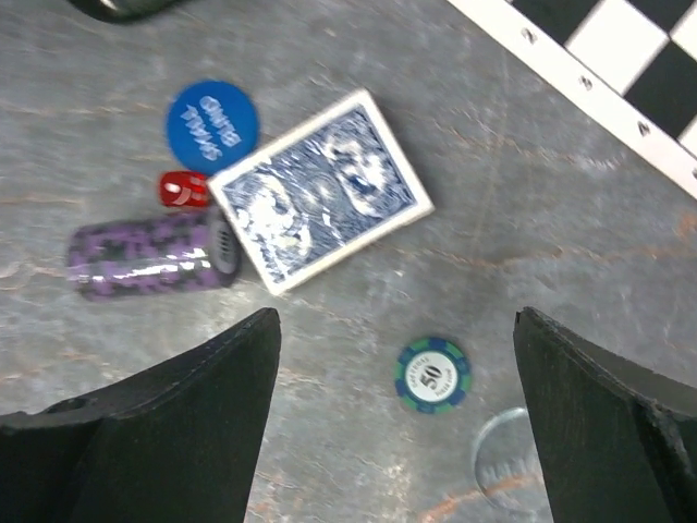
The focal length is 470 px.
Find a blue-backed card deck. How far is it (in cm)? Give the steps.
Pixel: (321, 191)
Edge pixels: (240, 240), (399, 148)
Size in the image = √((399 - 240)² + (240 - 148)²) = 184 px
True size ≈ 8.9 cm
Depth = focal length · true size / size in the image = 470 · 8.9 / 184 = 22.7 cm
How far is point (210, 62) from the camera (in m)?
0.24
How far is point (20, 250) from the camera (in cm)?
25.3
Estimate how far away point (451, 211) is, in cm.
24.3
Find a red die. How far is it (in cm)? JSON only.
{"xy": [184, 191], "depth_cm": 23.2}
